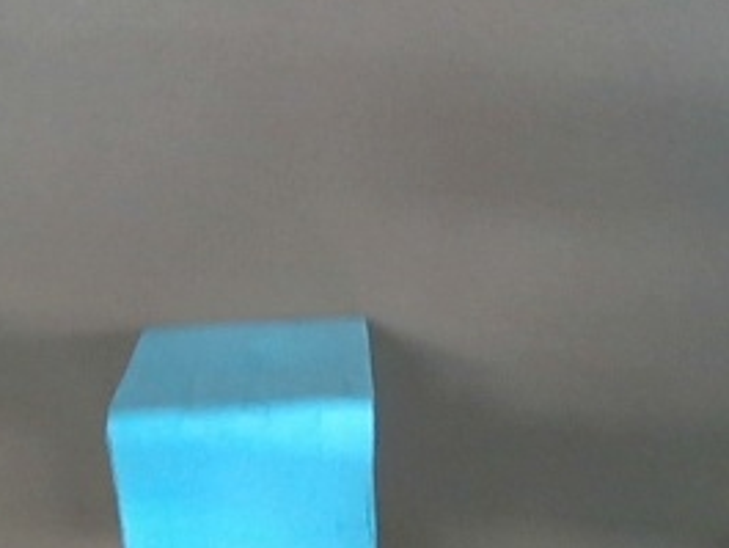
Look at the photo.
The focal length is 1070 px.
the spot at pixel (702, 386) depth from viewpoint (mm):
301
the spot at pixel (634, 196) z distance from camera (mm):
285
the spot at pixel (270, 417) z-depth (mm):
239
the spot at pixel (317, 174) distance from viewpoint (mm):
283
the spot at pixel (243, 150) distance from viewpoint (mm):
281
